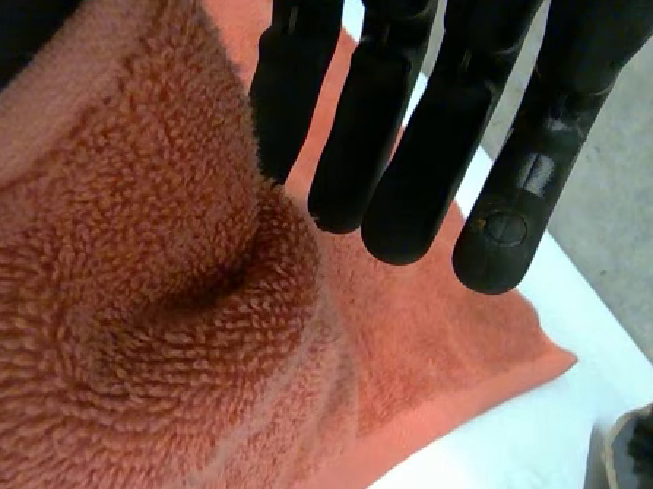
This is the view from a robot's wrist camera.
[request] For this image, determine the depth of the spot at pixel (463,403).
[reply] Looks like 25.3 centimetres.
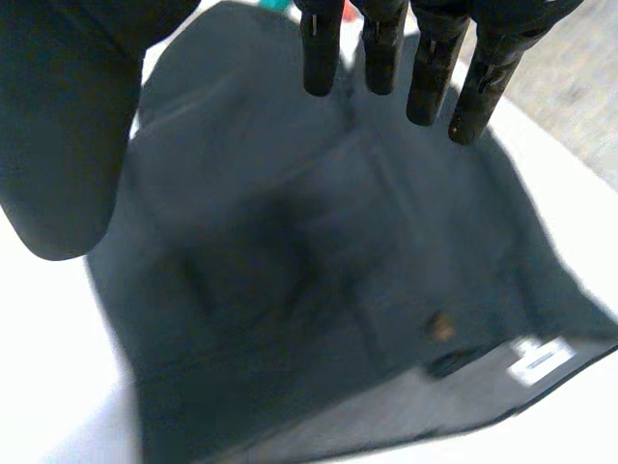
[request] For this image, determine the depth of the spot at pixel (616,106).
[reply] Looks like 59.4 centimetres.
